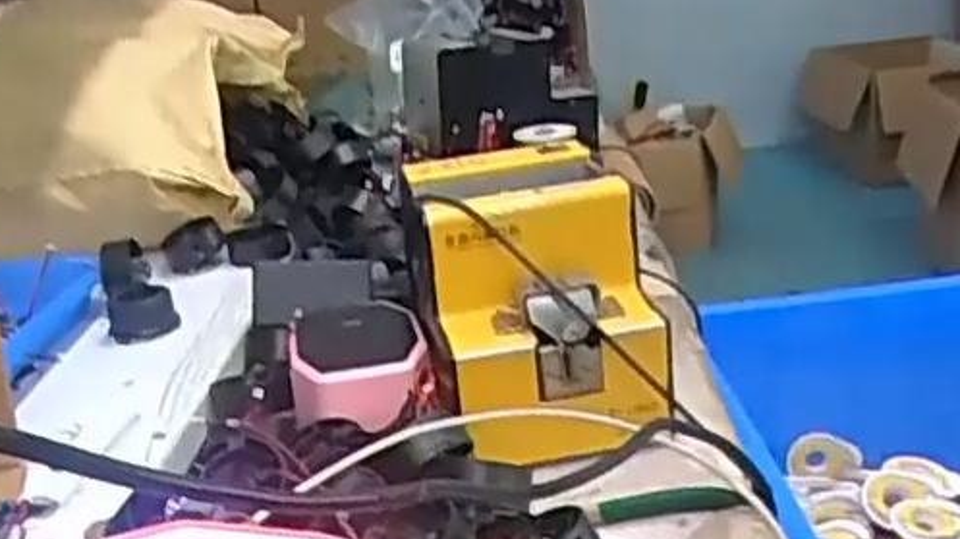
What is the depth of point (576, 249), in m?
0.65
